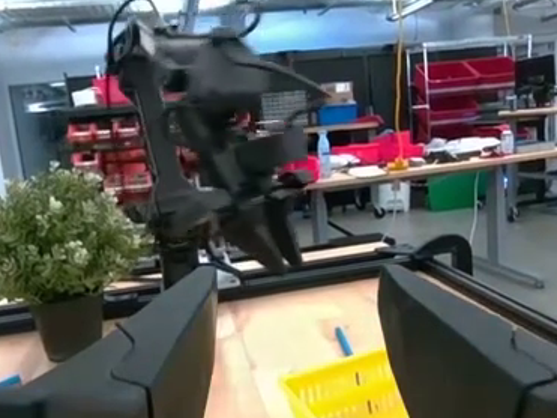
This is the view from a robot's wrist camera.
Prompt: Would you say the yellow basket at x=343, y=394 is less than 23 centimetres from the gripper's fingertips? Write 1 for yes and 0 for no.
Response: 0

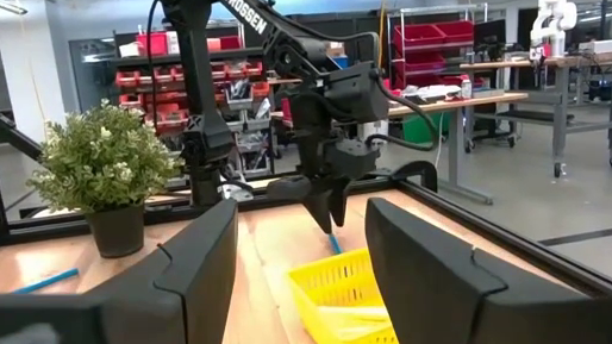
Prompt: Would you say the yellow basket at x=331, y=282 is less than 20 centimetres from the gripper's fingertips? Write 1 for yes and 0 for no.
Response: 0

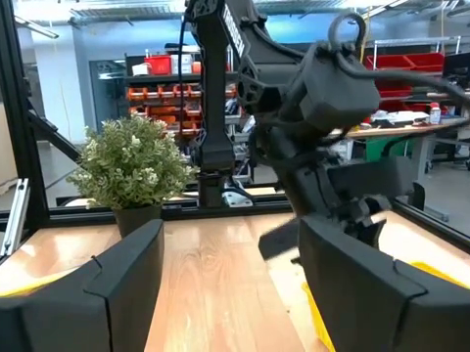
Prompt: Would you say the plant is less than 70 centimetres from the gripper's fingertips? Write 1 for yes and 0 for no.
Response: 1

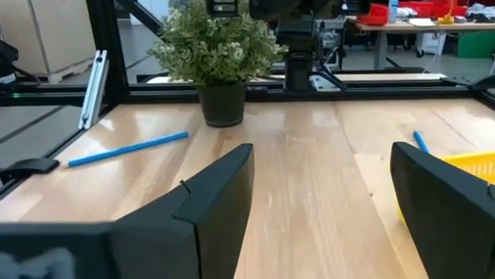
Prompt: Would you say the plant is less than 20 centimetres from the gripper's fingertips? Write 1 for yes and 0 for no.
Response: 0

